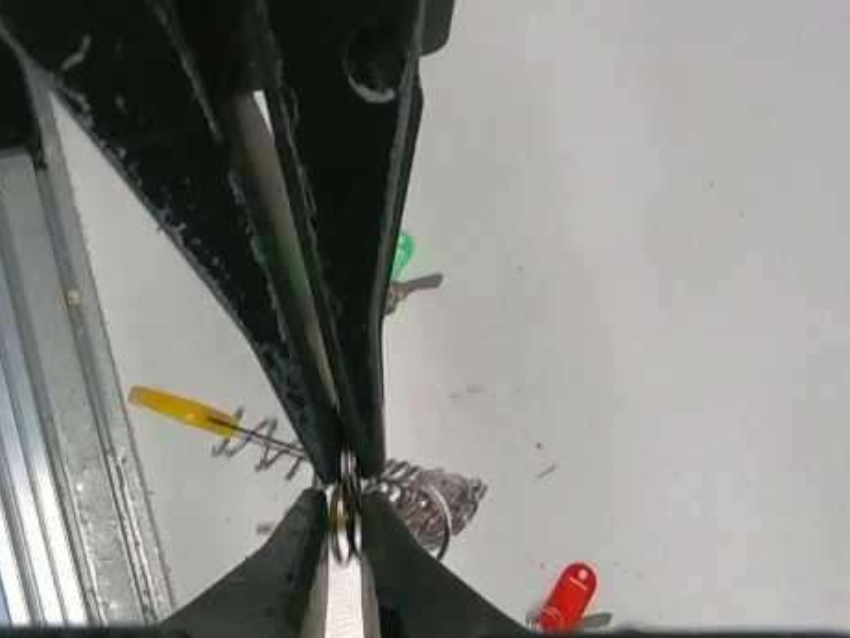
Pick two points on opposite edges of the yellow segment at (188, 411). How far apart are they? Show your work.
Actual size ≈ 6.5 cm
Opposite edges: (130, 391), (236, 428)
Size in pixels = √((236 − 130)² + (428 − 391)²) = 112 px
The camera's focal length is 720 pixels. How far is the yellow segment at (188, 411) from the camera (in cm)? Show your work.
Depth = focal length × actual size / size in pixels = 720 × 6.5 / 112 = 41.8 cm
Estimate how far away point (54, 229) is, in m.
0.42
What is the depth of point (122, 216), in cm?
42.2
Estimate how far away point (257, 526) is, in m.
0.41
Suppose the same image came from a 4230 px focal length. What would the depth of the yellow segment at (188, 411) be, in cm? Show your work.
Depth = focal length × actual size / size in pixels = 4230 × 6.5 / 112 = 245.5 cm
